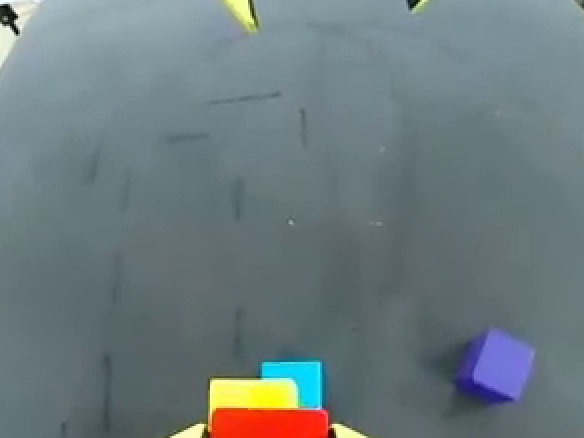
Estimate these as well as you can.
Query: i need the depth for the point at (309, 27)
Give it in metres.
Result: Seen from the camera, the point at (309, 27) lies at a depth of 0.355 meters.
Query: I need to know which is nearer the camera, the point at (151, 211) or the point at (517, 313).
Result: In the depth comparison of the point at (151, 211) and the point at (517, 313), the closer one is the point at (517, 313).
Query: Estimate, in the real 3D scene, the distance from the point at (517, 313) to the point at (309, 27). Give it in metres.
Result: distance from the point at (517, 313) to the point at (309, 27) is roughly 0.289 meters
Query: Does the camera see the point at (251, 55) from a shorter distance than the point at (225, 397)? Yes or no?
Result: No.
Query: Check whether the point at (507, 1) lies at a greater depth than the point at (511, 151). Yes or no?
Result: Yes.
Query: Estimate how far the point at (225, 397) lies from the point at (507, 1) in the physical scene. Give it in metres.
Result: Going straight from the point at (507, 1) to the point at (225, 397) covers 0.462 meters.
